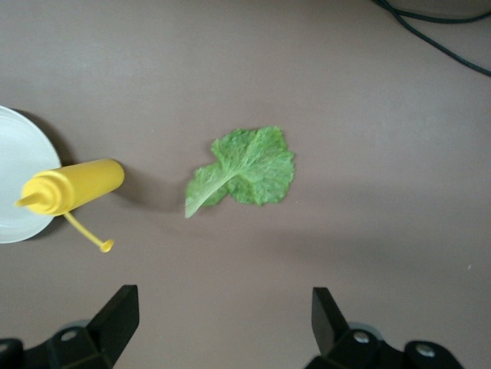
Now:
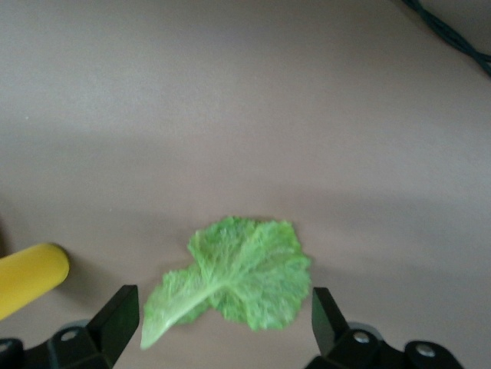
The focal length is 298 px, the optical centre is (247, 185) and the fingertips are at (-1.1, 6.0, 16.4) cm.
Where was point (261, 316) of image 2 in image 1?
[263, 194]
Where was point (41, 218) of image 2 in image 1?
[99, 140]
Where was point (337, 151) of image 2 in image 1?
[308, 79]
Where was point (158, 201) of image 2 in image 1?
[186, 122]
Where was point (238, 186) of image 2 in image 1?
[242, 107]
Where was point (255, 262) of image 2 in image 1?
[257, 156]
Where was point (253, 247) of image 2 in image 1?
[256, 144]
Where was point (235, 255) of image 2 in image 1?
[243, 154]
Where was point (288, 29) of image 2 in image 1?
out of view
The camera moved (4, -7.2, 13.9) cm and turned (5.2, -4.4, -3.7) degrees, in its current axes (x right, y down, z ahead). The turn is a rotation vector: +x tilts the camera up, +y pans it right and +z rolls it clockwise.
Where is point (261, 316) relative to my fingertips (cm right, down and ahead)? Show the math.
Same point in image 1: (263, 194)
Lens distortion: small
Without the rotation = (263, 194) rotated by (-5.2, 4.4, 3.7) degrees = (285, 223)
Shift in y = 223 − 316 = -93 px
Pixels from centre = 223 − 185 = 38 px
Depth = (focal length × move down − pixels from centre × move ahead) ÷ shift = (298 × (-7.2) − 38 × 13.9) ÷ (-93) = (-2145.6 − 528.2) ÷ (-93) = -2673.8 ÷ (-93) = 28.8 cm
Right of the camera = (x − centre x) × depth ÷ focal length = (261 − 247) × 28.8 ÷ 298 = 1.4 cm
Down from the camera = (y − centre y) × depth ÷ focal length = (316 − 185) × 28.8 ÷ 298 = 12.7 cm
Offset = (right, down, depth) − fingertips = (1.4, 12.7, 28.8) − (-1.1, 6.0, 16.4) = (2.5, 6.7, 12.4) cm
Between the fingers? no
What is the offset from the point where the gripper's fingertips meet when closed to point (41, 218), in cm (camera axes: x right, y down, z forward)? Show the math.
Same point in image 1: (99, 140)
Lens distortion: small
Without the rotation = (99, 140) rotated by (-5.2, 4.4, 3.7) degrees = (130, 160)
Shift in x = 130 − 41 = 89 px
Pixels from centre = 130 − 247 = -117 px
Depth = (focal length × move right − pixels from centre × move ahead) ÷ shift = (298 × 4 − (-117) × 13.9) ÷ 89 = (1192 − (-1626.3)) ÷ 89 = 2818.3 ÷ 89 = 31.7 cm
Right of the camera ≈ -22.3 cm
Down from the camera ≈ 3.5 cm
Offset = (right, down, depth) − fingertips = (-22.3, 3.5, 31.7) − (-1.1, 6.0, 16.4) = (-21.2, -2.5, 15.3) cm
Between the fingers? no
